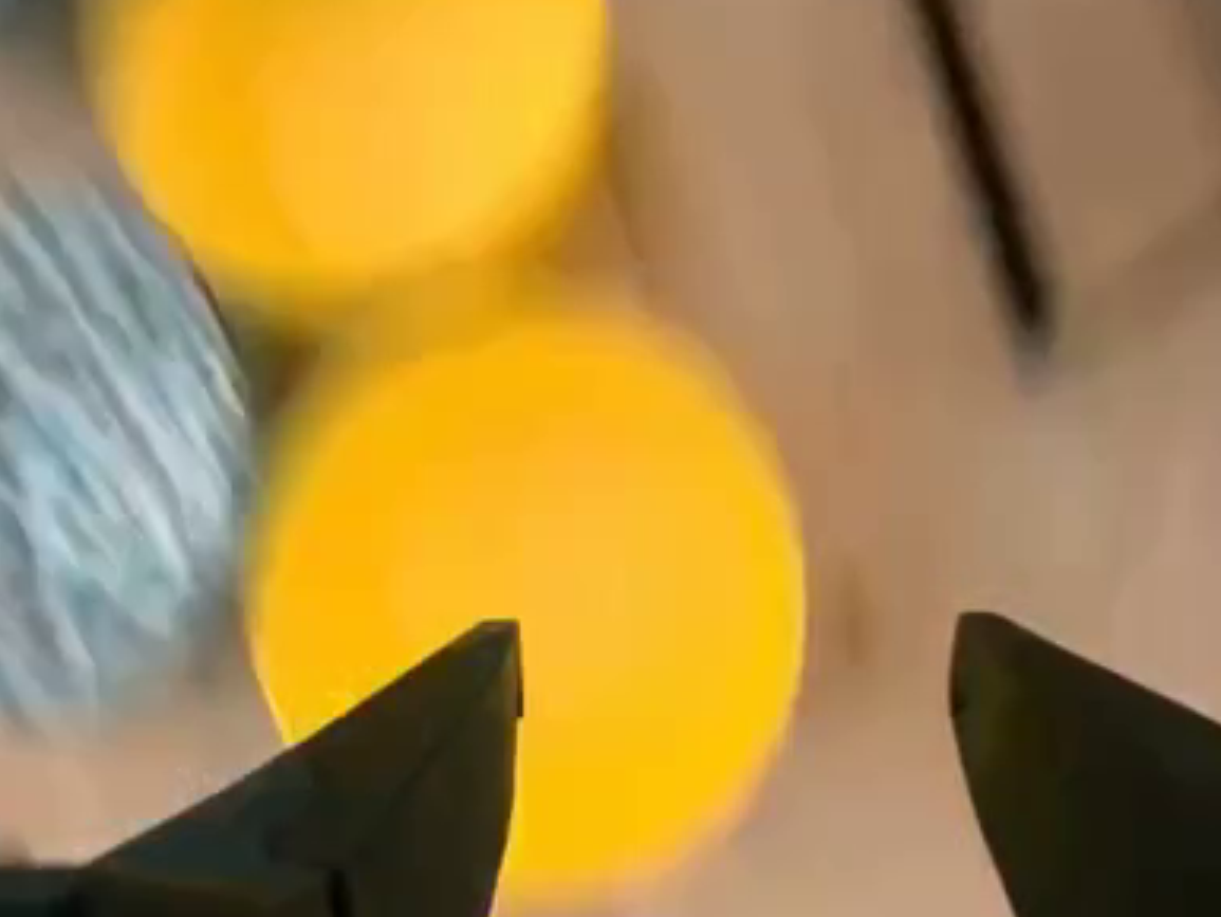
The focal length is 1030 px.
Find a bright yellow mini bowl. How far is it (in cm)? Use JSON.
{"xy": [531, 477], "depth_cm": 21.0}
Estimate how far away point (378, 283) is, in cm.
20.7
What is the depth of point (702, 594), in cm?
20.0
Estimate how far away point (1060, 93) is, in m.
0.218
